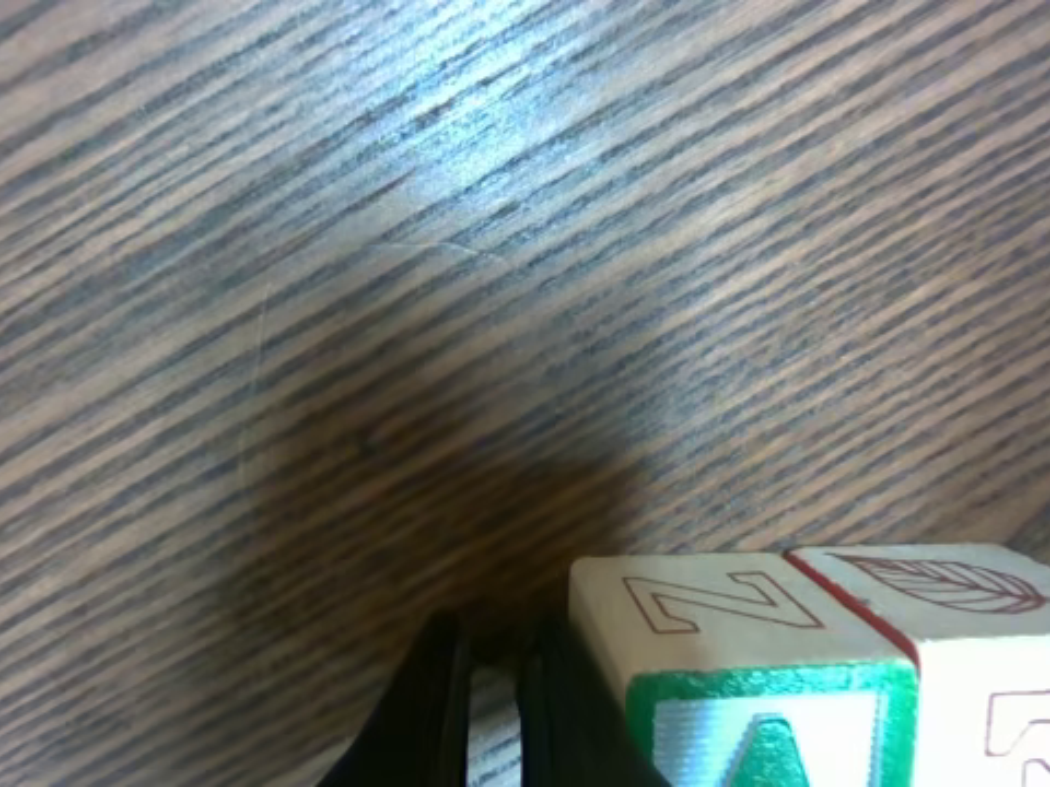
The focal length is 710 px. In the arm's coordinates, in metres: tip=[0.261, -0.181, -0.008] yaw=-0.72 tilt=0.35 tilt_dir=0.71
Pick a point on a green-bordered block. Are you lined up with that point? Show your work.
Green-bordered block: at (764, 689)
Where the gripper would land: (482, 639)
Error right in the image ≈ 0.027 m
Error up in the image ≈ 0.009 m, ignoring height (the point only appears below the landing spot because of the viewpoint)
Image right, in the arm's axes = (cos(yaw), sin(yaw)) = (cos(-0.72), sin(-0.72)) = (0.752, -0.659)
Image up, in the arm's axes = (-sin(yaw), cos(yaw)) = (0.659, 0.752)
Move = error right × image right + error up × image up = 0.027 × (0.752, -0.659) + 0.009 × (0.659, 0.752) = (0.026, -0.011) m
New position = tip + move = (0.261, -0.181) + (0.026, -0.011) = (0.287, -0.192) m
Distance to move = √(0.026² + (-0.011)²) = 0.028 m
Lined up (within 0.02 m)? 0.028 ≥ 0.02, so no
